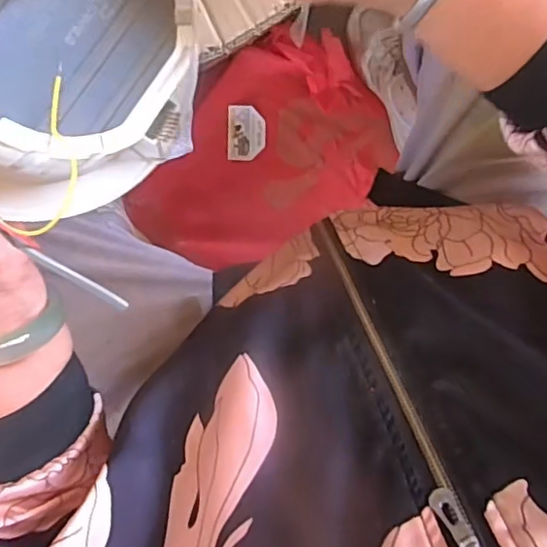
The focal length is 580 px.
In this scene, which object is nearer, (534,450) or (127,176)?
(534,450)

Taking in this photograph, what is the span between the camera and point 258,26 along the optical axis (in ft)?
1.312

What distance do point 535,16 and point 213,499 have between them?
23.3cm

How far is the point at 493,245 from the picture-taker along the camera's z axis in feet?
0.976

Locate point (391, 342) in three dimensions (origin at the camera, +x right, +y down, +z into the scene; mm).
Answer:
(55, 32, 269)

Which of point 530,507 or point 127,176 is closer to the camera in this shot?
point 530,507

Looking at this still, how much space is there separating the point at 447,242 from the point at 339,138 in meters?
0.558

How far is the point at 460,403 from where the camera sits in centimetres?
22.7

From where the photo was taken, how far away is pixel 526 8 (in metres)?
0.227

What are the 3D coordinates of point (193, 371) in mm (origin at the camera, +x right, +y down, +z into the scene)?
(-40, 49, 292)

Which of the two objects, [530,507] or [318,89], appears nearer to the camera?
[530,507]

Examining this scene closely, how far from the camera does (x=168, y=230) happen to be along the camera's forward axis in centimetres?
85.1

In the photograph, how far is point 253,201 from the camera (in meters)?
0.866

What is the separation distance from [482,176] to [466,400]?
0.257 metres

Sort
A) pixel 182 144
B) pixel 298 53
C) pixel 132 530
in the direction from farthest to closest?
pixel 298 53 → pixel 182 144 → pixel 132 530

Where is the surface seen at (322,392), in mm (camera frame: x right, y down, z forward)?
(22, 54, 262)

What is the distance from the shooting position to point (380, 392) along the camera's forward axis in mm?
251

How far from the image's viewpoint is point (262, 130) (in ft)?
2.793

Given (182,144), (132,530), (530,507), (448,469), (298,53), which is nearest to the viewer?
(530,507)

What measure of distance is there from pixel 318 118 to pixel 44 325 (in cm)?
64.0

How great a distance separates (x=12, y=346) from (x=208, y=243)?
60.3 cm

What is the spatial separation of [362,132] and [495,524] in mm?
720

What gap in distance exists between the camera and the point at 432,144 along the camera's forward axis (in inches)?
18.23
